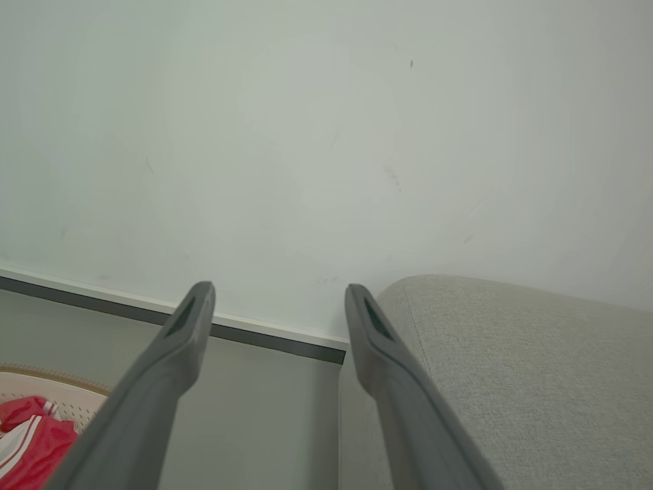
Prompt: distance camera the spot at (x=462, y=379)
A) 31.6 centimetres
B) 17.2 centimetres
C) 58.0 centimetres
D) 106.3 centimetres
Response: A

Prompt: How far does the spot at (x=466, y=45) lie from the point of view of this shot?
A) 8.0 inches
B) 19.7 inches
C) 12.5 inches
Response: B

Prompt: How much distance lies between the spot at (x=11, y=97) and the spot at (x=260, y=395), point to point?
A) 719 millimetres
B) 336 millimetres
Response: A

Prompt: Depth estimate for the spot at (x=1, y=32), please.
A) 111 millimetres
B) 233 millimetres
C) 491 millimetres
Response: C

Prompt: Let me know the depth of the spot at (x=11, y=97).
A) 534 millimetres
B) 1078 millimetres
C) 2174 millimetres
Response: A

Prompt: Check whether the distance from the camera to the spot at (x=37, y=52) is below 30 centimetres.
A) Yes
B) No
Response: B

